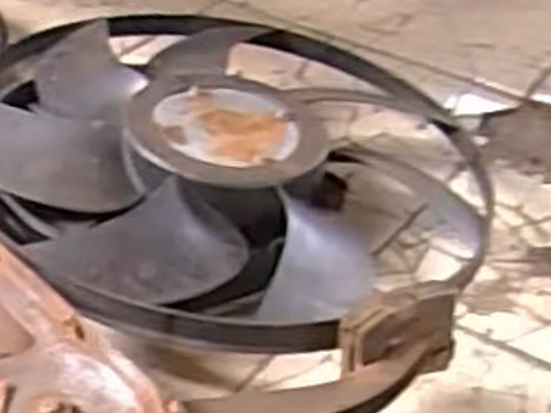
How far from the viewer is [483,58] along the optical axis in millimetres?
1262

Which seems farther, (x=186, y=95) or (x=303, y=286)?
(x=186, y=95)

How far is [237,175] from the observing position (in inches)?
34.93

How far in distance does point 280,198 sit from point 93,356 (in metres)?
0.221

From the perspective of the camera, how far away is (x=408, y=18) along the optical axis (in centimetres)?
133.5

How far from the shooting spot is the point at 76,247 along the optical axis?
0.834m

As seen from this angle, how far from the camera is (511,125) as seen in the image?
1.159m

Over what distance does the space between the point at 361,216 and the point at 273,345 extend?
0.284 m

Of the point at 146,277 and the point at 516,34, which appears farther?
the point at 516,34

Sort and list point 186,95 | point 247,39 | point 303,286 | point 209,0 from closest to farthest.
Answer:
point 303,286 < point 186,95 < point 247,39 < point 209,0

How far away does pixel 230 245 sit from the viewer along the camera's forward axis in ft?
2.776

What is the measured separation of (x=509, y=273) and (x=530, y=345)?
92 millimetres

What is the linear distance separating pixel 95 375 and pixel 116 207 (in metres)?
0.189

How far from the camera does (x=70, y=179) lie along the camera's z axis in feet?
2.913

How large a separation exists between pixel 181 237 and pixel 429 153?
1.123ft

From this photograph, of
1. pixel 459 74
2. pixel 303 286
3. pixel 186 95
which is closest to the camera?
pixel 303 286

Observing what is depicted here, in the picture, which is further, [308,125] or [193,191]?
[308,125]

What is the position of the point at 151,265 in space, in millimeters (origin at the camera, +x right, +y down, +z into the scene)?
(-91, 43, 820)

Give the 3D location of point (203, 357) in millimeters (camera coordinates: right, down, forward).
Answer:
(-54, 115, 845)

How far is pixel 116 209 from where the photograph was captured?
34.59 inches

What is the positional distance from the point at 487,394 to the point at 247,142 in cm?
27.9

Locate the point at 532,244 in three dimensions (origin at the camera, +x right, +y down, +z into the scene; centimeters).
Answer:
(22.7, 3.3, 100.0)

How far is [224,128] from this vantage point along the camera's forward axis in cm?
93.8
